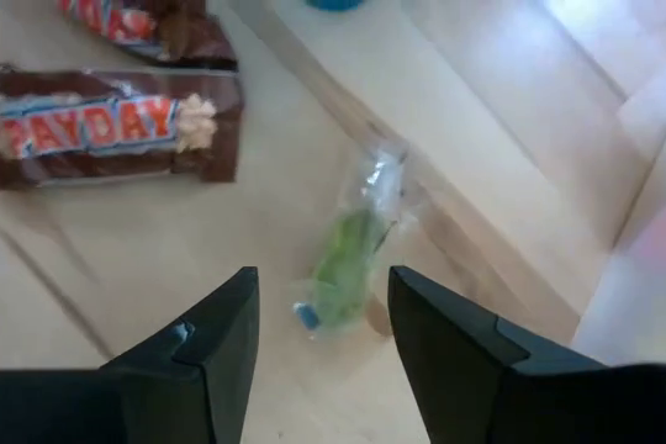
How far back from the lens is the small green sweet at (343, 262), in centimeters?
15.1
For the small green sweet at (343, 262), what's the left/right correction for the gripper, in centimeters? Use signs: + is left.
-0.6
